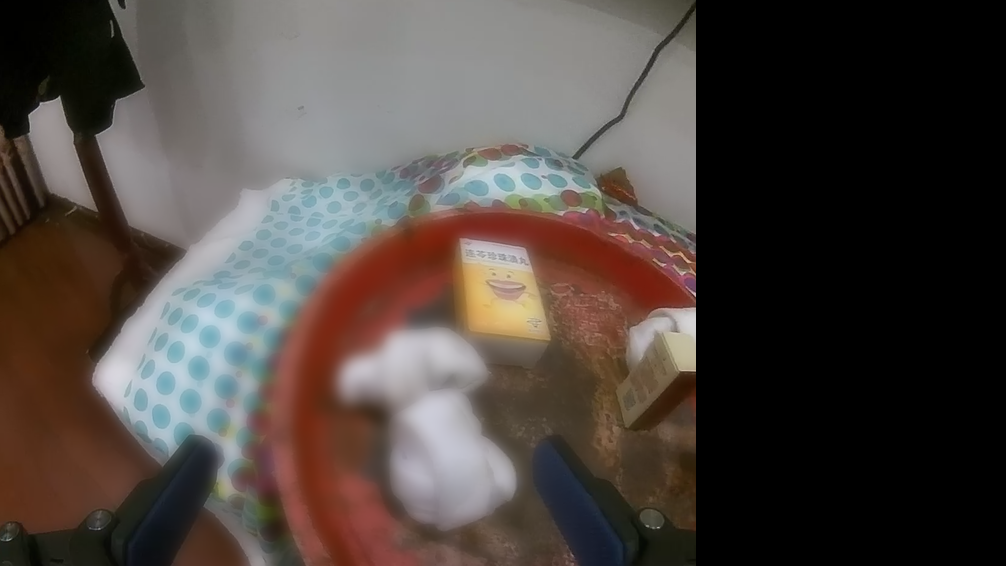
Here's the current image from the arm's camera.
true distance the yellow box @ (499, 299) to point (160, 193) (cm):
108.5
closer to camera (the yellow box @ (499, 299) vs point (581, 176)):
yellow box @ (499, 299)
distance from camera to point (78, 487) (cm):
67.9
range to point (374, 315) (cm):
24.5
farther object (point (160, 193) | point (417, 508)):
point (160, 193)
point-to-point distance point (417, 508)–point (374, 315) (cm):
13.5
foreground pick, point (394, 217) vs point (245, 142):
point (394, 217)
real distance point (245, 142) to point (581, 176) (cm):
62.0
